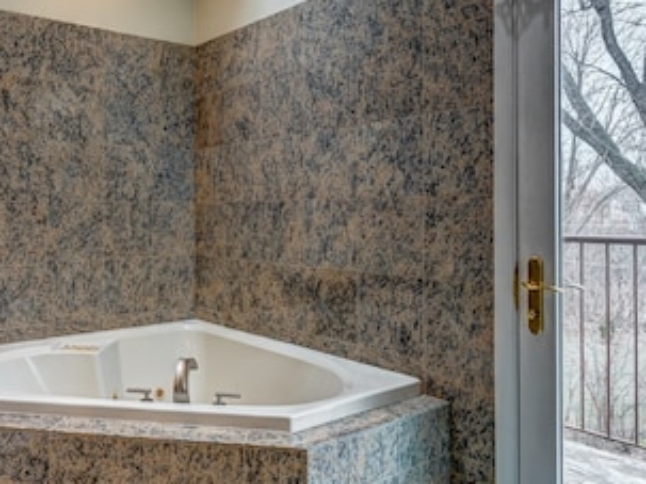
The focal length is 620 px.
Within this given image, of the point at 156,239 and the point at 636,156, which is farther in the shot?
the point at 156,239

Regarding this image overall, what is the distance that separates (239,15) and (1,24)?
1.20 meters

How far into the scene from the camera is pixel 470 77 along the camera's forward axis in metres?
2.33

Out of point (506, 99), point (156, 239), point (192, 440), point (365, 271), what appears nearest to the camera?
point (192, 440)

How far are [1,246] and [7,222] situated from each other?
114 millimetres

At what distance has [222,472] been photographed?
190cm

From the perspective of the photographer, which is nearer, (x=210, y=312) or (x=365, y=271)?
(x=365, y=271)

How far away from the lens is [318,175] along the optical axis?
2839mm

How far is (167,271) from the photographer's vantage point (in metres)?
3.32

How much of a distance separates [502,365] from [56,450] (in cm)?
149

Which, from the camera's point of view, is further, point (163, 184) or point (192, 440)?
point (163, 184)

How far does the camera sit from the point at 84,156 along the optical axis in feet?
9.65

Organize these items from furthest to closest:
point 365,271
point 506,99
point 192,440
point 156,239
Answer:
point 156,239
point 365,271
point 506,99
point 192,440

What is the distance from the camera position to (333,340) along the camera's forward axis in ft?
9.25

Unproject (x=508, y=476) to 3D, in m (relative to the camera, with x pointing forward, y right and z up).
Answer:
(2.30, 0.58, -0.77)

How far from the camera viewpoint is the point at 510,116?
7.35 ft

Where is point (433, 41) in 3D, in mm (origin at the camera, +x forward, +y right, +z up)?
(2416, 391, 751)

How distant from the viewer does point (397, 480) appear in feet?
7.25

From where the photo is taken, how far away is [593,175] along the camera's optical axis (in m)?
2.12

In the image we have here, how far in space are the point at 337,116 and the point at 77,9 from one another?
1.42 meters

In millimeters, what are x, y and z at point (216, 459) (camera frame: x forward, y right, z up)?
(1895, -332, -654)

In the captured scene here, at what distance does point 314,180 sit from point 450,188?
0.68 meters

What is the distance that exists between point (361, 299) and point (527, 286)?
0.70 metres
